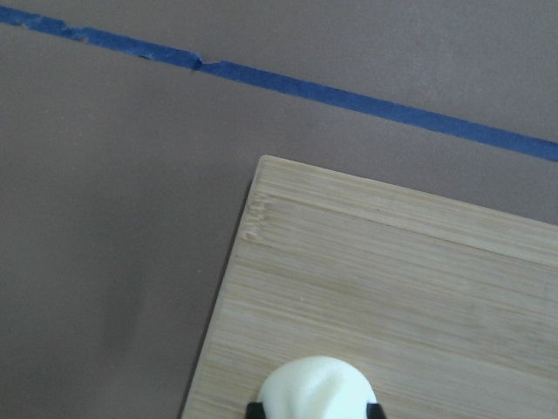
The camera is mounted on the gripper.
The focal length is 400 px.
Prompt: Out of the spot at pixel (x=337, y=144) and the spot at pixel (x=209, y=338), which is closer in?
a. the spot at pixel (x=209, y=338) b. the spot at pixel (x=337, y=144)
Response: a

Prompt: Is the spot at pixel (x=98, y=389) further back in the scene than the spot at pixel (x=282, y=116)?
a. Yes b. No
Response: b

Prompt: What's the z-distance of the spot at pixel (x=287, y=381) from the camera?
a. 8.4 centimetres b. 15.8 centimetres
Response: b

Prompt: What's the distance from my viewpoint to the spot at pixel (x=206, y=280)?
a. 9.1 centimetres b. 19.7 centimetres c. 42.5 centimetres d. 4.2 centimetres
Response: b

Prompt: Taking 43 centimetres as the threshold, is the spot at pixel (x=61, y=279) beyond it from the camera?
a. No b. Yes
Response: a

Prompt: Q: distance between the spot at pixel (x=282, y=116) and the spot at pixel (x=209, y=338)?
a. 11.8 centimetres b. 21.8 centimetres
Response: a

